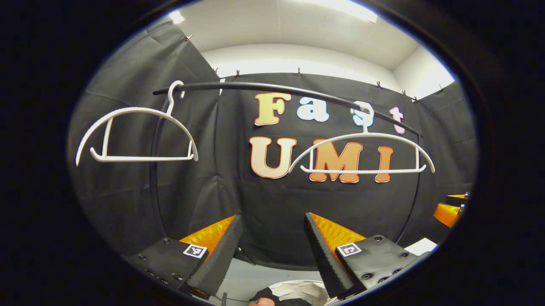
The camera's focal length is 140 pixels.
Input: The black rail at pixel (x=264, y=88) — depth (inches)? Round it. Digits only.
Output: 10
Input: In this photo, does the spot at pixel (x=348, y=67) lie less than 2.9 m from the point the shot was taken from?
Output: yes
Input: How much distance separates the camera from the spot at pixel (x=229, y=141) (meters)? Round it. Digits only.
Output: 1.02
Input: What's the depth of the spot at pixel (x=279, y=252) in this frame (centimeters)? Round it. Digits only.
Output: 84
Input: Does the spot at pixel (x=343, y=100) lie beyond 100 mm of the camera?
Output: yes
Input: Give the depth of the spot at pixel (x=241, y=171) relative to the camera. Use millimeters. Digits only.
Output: 970
